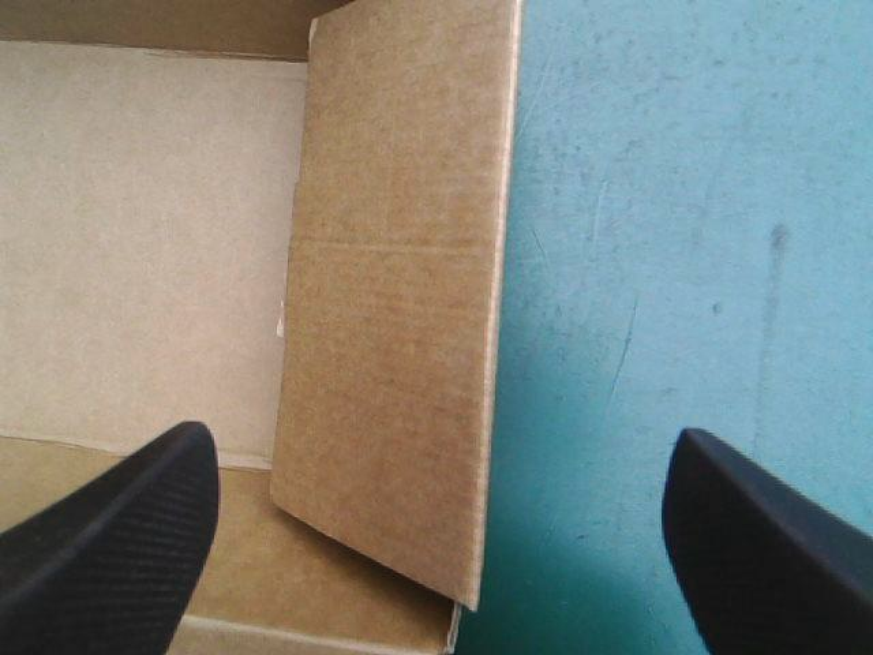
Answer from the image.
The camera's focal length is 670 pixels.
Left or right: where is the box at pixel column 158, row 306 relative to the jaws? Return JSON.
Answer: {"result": "left"}
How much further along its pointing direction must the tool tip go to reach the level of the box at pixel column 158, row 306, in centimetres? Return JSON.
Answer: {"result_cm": 17.3}
